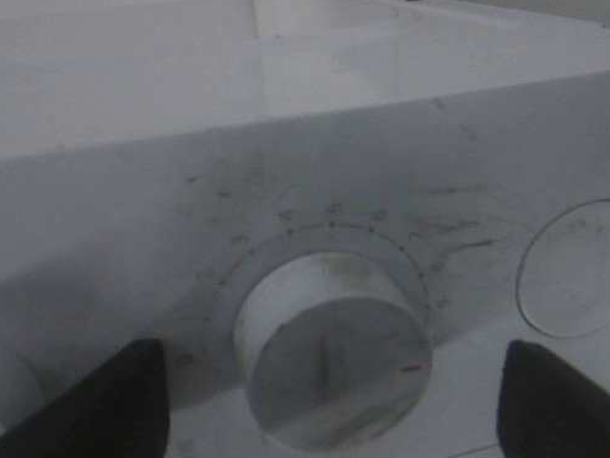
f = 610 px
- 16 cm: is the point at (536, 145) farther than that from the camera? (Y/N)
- N
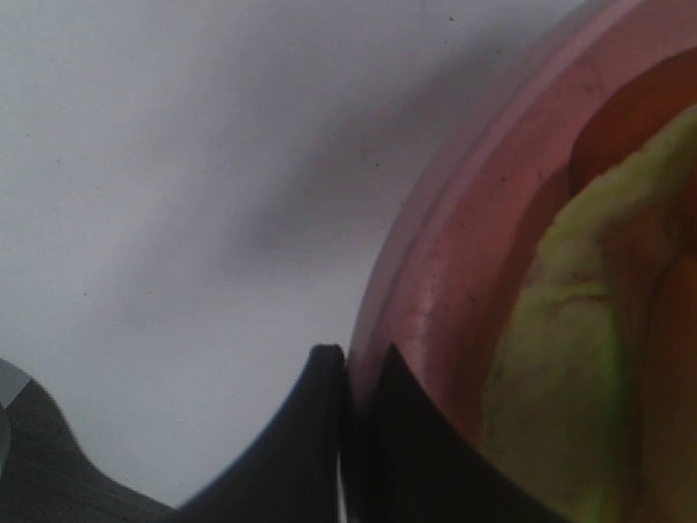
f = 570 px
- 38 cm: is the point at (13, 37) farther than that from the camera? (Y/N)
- N
